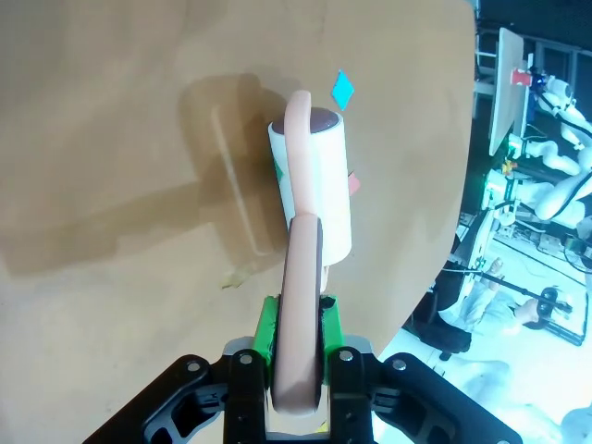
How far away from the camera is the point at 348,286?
1.204 feet

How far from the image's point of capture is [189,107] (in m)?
0.161

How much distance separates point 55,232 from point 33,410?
0.350 feet

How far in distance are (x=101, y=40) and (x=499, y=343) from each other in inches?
135.12

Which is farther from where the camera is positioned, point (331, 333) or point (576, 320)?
point (576, 320)

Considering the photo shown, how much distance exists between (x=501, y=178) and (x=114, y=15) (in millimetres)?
1778

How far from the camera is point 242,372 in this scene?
0.331ft

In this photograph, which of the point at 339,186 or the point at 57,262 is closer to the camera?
the point at 57,262

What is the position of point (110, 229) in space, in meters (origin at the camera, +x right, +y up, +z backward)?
(-0.091, -0.001, -0.148)

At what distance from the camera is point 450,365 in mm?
708

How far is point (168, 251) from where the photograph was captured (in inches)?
7.05

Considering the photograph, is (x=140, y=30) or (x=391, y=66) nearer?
(x=140, y=30)

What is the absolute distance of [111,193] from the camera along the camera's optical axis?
0.469ft

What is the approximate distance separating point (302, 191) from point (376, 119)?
18.1 cm

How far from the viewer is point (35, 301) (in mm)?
123

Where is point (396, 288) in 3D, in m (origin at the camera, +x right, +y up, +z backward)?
(0.160, -0.096, -0.507)

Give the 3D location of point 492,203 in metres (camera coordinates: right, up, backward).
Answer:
(1.016, 0.120, -1.521)

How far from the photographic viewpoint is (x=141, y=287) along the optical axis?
0.558 feet

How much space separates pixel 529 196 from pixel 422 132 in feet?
4.514

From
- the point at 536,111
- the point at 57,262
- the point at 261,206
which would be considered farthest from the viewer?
the point at 536,111

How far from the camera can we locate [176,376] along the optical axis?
9.6cm

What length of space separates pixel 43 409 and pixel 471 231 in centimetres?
190.3

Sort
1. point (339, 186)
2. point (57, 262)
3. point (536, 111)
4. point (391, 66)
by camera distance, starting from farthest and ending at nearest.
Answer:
point (536, 111) → point (391, 66) → point (339, 186) → point (57, 262)
